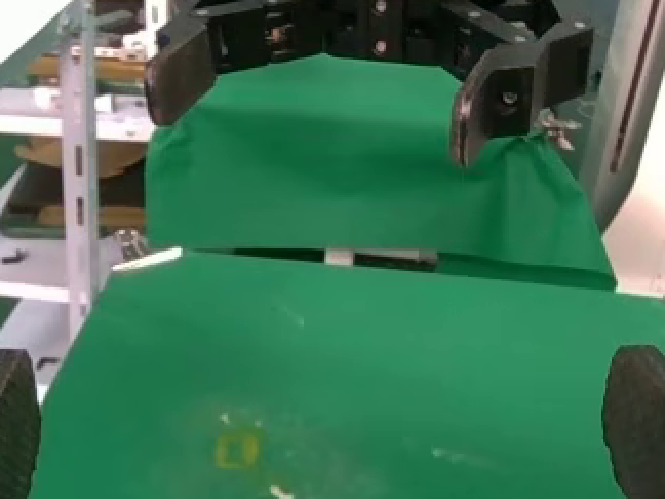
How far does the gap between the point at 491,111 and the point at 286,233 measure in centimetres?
117.5

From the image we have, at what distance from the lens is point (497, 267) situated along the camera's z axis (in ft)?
4.740

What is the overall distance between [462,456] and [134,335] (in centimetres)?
30.0

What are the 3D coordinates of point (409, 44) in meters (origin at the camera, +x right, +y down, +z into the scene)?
(0.029, -0.079, 0.358)

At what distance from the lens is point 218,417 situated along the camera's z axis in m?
0.685

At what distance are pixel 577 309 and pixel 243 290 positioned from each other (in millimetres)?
320

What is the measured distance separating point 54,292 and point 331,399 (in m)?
1.059

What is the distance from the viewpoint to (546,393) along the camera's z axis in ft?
2.471

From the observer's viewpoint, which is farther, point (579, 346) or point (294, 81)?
point (294, 81)

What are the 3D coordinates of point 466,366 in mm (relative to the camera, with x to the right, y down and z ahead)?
(114, 102, 777)

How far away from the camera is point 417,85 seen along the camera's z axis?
1.465 meters

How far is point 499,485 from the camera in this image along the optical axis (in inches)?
25.72

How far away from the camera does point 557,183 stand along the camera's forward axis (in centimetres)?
136.2

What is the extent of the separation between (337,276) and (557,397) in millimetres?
247

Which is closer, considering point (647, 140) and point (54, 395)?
point (54, 395)

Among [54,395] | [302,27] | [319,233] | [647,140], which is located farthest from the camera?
[647,140]

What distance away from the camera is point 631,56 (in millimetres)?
1873

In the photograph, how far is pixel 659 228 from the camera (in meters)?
2.119

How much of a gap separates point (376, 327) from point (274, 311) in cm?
9.5

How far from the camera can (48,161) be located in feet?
6.652

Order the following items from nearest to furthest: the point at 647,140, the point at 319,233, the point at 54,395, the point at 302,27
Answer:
the point at 302,27 → the point at 54,395 → the point at 319,233 → the point at 647,140

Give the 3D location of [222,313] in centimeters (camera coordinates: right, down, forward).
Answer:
(-10.2, 5.9, 81.4)

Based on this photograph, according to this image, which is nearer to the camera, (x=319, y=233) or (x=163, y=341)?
(x=163, y=341)
